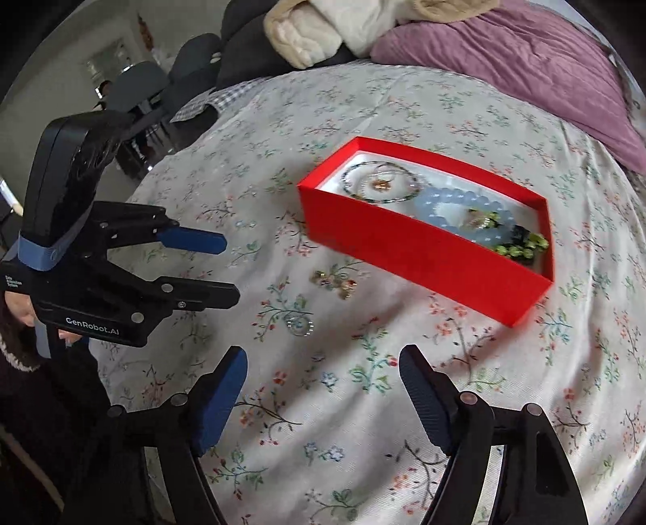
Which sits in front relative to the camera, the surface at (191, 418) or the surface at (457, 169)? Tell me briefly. Pretty sure it's the surface at (191, 418).
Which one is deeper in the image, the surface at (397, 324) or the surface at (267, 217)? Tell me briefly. The surface at (267, 217) is further away.
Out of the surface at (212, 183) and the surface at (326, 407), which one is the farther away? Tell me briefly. That's the surface at (212, 183).
